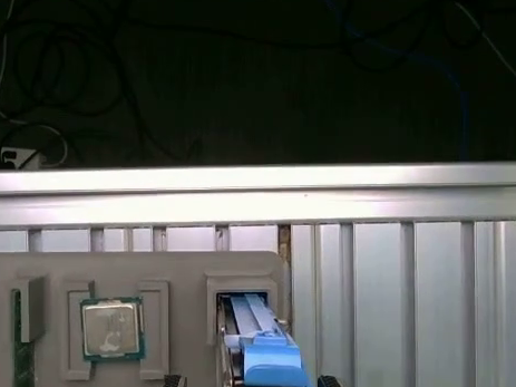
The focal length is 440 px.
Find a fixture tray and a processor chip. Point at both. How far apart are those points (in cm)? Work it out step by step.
Fixture tray: pixel (174, 284), depth ≈ 27.4 cm
Processor chip: pixel (112, 331), depth ≈ 26.1 cm
Difference in the image plane ≈ 4.4 cm
Depth difference = 27.4 - 26.1 = 1.3 cm
Distance = sqrt(difference in the image plane^2 + depth difference^2) = sqrt(4.4^2 + 1.3^2) = 4.6 cm
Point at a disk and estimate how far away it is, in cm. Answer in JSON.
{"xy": [272, 367], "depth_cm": 13.2}
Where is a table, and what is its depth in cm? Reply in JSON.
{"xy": [429, 318], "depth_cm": 28.6}
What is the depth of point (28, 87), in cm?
110.8
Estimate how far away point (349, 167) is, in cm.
28.4
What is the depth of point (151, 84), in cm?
110.6
